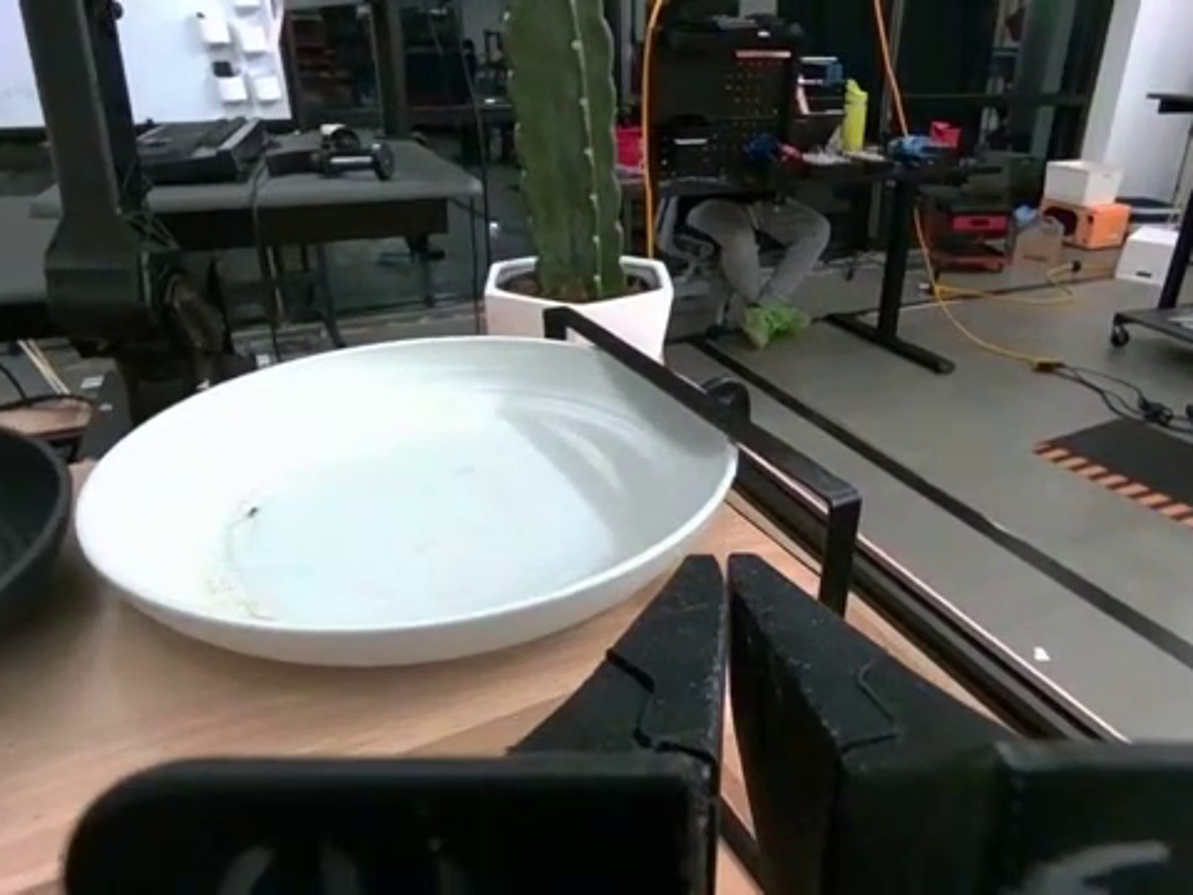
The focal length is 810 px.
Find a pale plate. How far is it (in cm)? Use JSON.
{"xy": [413, 500], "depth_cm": 27.0}
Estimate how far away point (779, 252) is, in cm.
341.3
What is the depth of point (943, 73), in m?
4.356
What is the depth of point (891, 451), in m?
2.459
